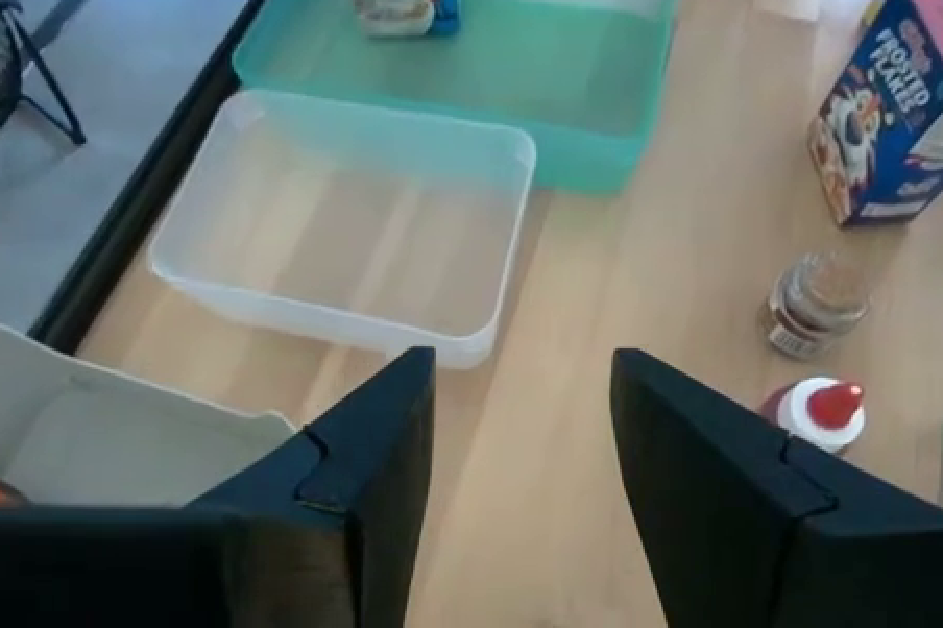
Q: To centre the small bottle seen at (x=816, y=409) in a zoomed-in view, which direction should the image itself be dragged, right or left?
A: Left
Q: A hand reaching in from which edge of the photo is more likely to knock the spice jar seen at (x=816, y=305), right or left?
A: Right
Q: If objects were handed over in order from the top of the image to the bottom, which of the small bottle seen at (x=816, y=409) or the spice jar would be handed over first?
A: The spice jar
